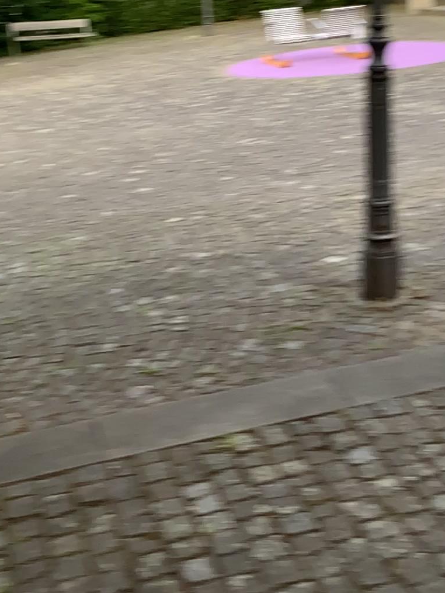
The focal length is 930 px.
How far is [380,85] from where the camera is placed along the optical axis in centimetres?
425

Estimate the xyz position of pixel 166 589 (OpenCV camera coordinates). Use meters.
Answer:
(-0.14, 0.73, 2.46)

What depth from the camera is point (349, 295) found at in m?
4.62

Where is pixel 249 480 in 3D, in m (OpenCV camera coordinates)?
(0.08, 0.55, 2.90)

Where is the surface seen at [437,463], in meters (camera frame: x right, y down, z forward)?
(0.66, 0.51, 2.88)

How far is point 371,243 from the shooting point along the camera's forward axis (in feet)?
14.7

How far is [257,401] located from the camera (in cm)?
349

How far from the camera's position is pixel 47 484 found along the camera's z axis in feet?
9.85

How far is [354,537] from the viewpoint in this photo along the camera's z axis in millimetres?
2567

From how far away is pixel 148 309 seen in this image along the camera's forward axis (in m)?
4.78

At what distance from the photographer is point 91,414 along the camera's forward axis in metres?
3.72

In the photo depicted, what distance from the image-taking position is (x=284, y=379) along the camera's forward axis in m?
3.70
